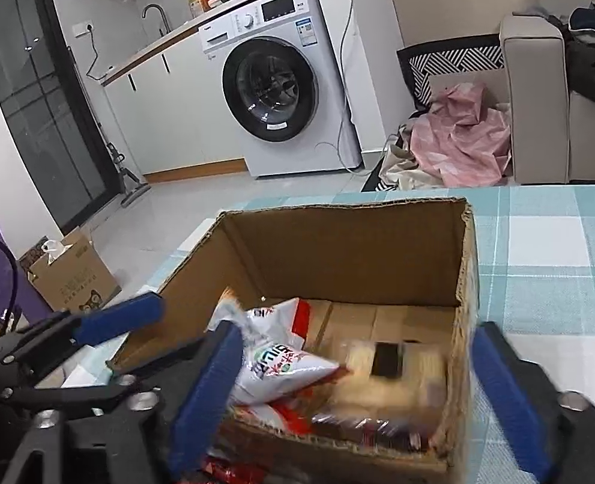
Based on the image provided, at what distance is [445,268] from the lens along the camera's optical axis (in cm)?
23.3

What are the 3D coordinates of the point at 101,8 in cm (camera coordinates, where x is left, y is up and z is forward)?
(159.1, 173.1, 211.1)

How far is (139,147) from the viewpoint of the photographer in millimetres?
2522

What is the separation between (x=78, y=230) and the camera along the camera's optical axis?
4.579ft

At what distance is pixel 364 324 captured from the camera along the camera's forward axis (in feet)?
0.904

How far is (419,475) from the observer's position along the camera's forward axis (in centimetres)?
10.2

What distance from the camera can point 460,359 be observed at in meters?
0.122

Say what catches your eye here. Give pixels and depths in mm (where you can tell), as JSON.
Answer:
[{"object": "blurred beige packet", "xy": [395, 371]}, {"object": "open cardboard box", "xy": [341, 251], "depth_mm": 266}]

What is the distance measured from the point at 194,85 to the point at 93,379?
1.870 m

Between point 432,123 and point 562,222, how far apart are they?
139.4 cm

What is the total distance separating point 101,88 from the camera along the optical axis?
229.6 cm

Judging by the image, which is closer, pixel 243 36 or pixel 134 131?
pixel 243 36

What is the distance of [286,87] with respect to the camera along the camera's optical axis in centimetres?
158.2

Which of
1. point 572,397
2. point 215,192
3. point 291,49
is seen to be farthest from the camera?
point 215,192

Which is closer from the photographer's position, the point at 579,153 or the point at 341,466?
the point at 341,466

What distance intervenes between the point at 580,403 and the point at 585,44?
3.979 feet

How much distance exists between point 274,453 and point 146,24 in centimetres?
312.6

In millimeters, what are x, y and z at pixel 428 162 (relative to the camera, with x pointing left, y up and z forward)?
(-486, 299, 1298)
